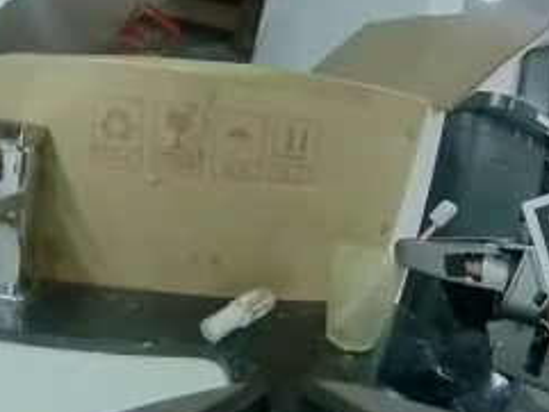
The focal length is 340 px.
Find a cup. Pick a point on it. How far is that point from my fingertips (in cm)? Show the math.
Where the fingertips would meet: pixel (297, 381), depth ~ 11.0 cm
Cup: pixel (358, 292), depth ~ 33.2 cm
Ahead = object depth - fingertip depth = 33.2 - 11.0 = 22.2 cm
Right of the fingertips ~ 7.6 cm
Down from the fingertips ~ 1.6 cm
Straight-line distance = sqrt(ahead**2 + right**2 + down**2) = sqrt(22.2**2 + 7.6**2 + 1.6**2) = 23.5 cm
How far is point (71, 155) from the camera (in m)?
0.308
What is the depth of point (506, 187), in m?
0.914
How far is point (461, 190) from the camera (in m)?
0.860
